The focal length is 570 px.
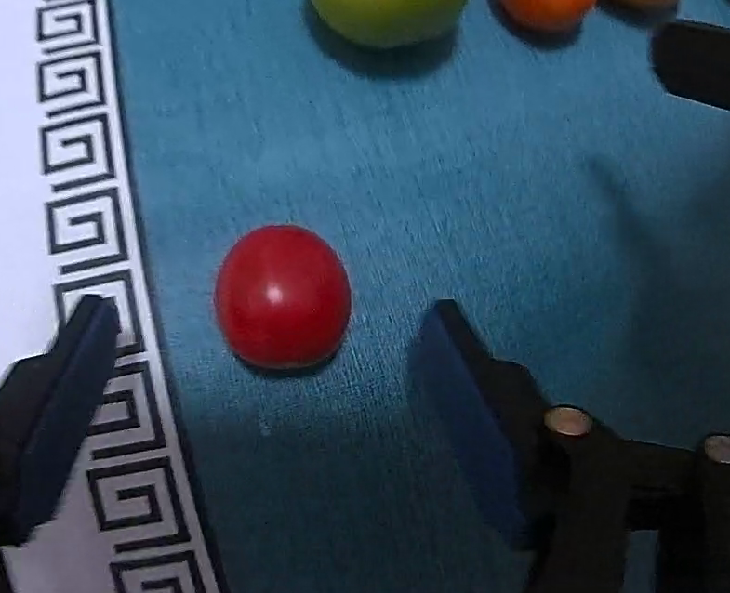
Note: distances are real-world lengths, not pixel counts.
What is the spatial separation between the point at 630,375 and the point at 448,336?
0.277ft

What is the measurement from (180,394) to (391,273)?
0.06 m

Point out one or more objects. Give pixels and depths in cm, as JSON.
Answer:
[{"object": "small red fruit", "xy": [282, 296], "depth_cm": 12.0}, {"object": "blue cloth", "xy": [601, 168], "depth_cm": 17.5}]

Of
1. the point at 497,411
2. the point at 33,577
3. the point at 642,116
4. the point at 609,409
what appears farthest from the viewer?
the point at 642,116

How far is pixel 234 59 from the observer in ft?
0.53

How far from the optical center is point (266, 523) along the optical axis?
13.3cm

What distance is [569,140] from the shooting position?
17.5cm

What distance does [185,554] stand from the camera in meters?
0.13

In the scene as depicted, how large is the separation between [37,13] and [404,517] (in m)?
0.19

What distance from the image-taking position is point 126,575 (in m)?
0.12

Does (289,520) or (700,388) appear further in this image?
(700,388)

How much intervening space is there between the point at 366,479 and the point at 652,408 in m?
0.09

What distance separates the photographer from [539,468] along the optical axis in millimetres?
79

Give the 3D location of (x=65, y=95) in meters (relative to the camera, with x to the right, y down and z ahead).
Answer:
(-0.090, -0.058, 0.148)

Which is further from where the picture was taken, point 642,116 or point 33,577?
point 642,116

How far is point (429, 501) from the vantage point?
0.463 feet

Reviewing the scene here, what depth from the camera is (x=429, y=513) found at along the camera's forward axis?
5.52 inches

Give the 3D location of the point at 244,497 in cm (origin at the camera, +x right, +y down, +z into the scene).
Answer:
(-2.7, 5.1, 13.3)
